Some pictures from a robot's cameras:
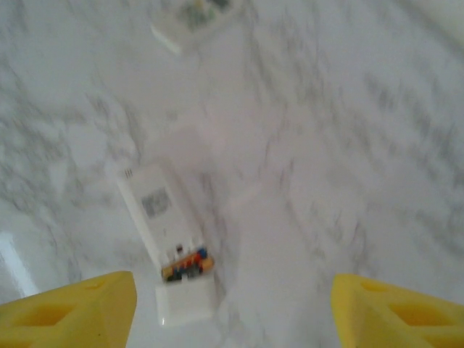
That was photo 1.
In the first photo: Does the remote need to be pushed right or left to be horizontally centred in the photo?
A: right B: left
A
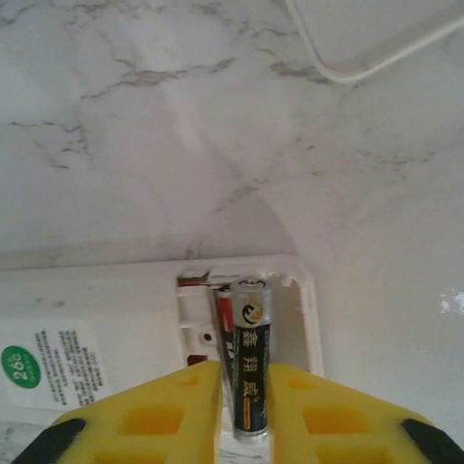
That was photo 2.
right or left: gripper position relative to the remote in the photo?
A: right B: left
A
